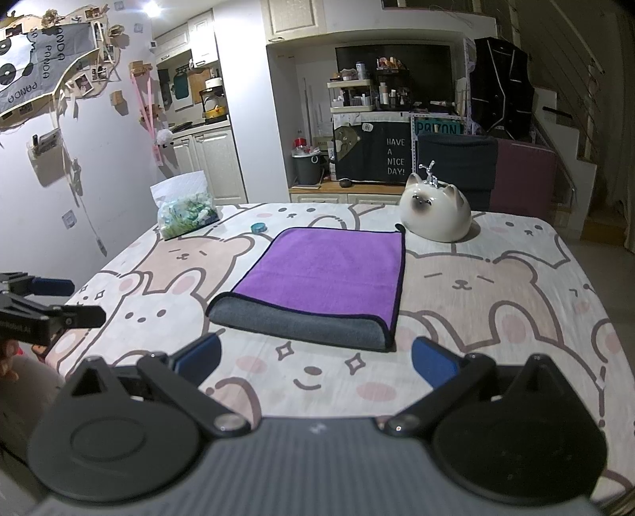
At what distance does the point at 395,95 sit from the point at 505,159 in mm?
909

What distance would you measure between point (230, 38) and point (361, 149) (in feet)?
4.738

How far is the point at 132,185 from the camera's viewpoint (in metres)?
1.061

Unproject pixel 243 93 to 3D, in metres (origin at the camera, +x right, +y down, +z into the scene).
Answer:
(-0.599, -1.432, 2.034)

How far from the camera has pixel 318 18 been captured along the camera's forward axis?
4.987 ft

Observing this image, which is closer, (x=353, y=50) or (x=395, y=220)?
(x=395, y=220)

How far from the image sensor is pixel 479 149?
109.7cm

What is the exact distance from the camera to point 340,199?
7.757ft

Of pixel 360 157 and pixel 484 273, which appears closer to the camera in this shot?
pixel 484 273

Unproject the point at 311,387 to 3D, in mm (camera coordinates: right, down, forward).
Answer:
(-7, 150, 358)

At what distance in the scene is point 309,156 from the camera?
90.61 inches

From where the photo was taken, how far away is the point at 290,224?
2.438ft

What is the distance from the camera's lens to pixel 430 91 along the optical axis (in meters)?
1.974

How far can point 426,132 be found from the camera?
116.5 cm

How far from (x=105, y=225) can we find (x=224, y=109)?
70.37 inches

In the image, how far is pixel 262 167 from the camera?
2.410 metres

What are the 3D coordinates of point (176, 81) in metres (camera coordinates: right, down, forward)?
(-1.588, -2.120, 2.551)

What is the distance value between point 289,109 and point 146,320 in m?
2.290

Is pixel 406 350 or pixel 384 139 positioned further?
pixel 384 139

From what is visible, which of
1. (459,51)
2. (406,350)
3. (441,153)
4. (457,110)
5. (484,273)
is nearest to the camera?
(406,350)

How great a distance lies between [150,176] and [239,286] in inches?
38.79

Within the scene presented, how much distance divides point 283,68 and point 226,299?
92.27 inches

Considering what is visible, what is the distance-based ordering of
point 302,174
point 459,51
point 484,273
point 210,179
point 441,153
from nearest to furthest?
point 484,273, point 441,153, point 459,51, point 302,174, point 210,179
